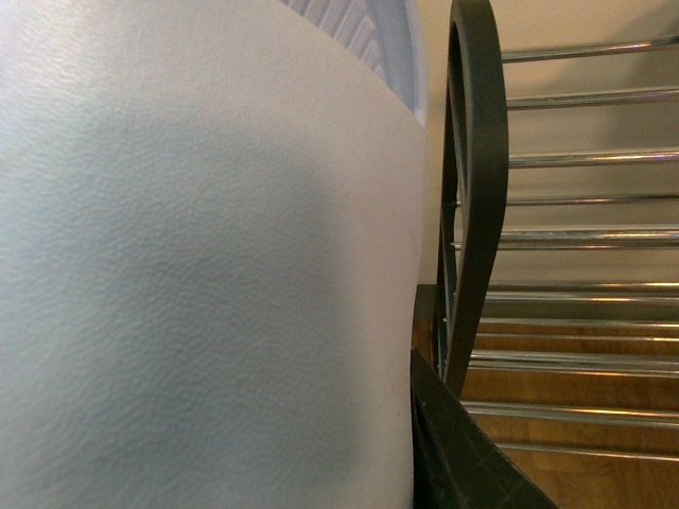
1. Need the farther of the point at 110,84 and the point at 616,488 from the camera.
the point at 616,488
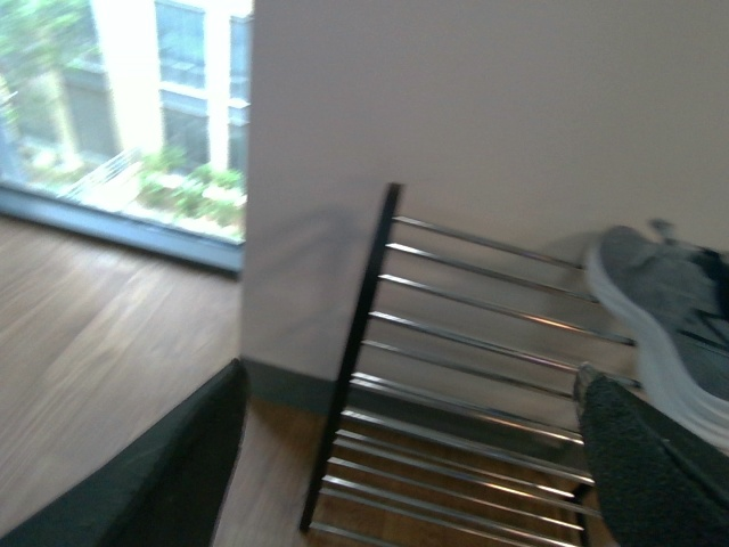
2. Need the farther of the point at 728,365 and the point at 65,247 from the camera.
the point at 65,247
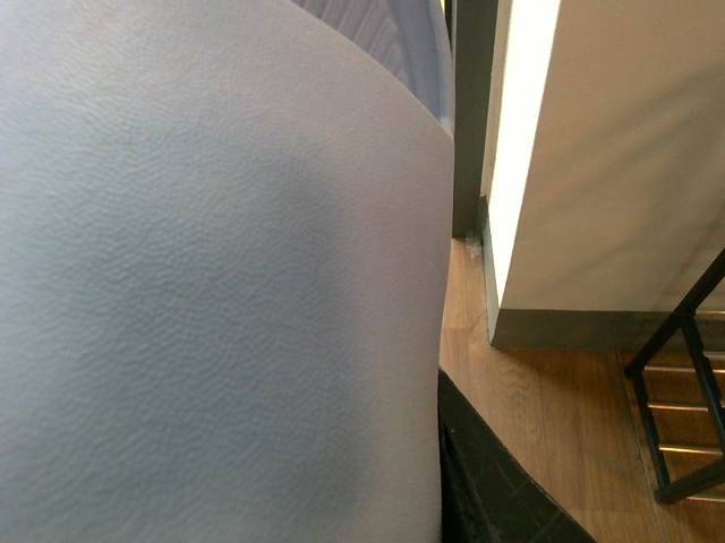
3. Need the farther of the point at 242,54 and the point at 608,480 from the camera.
the point at 608,480
